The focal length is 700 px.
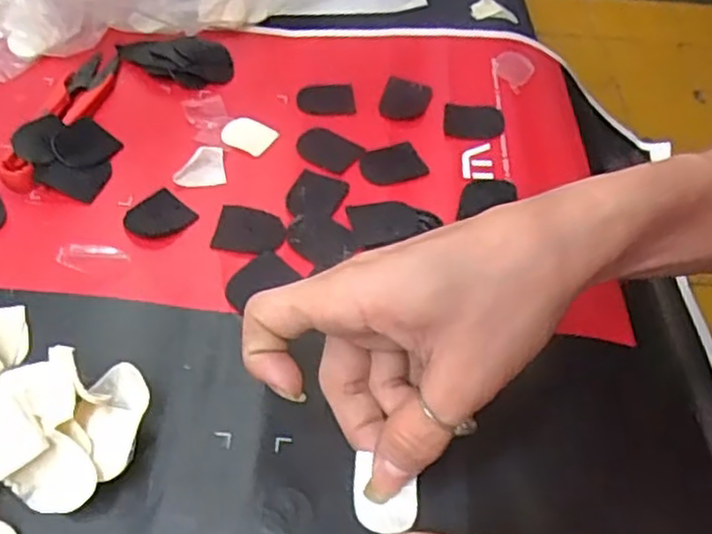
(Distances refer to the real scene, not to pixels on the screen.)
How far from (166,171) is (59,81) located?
4.18 inches

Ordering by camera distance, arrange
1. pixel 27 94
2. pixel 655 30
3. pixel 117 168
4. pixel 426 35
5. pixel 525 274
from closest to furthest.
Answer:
pixel 525 274, pixel 117 168, pixel 27 94, pixel 426 35, pixel 655 30

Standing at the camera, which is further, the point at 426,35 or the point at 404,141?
the point at 426,35

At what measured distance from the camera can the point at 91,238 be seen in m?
0.331

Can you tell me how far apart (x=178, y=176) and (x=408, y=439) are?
196mm

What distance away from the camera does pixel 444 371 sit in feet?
0.777

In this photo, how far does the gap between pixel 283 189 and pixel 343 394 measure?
5.10 inches

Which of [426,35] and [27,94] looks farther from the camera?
[426,35]

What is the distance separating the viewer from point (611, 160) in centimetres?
51.4

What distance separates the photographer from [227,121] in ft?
1.296

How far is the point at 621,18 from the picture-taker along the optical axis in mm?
1911

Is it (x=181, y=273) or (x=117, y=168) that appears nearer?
(x=181, y=273)

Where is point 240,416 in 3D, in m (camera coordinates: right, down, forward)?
(-0.048, 0.061, 0.285)

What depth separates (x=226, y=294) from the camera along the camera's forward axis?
0.321m

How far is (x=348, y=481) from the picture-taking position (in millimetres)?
270

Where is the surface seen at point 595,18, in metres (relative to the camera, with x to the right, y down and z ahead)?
(0.627, -0.654, 1.909)

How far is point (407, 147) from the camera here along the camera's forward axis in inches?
15.36

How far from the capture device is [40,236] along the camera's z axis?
332mm

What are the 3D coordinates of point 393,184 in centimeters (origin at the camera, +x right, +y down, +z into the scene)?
(2.0, -4.4, 37.5)

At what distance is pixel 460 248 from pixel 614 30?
1858mm

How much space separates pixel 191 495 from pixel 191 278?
0.104 metres

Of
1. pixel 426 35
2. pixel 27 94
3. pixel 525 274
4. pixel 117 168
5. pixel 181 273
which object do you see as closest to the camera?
pixel 525 274

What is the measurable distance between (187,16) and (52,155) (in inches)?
6.61
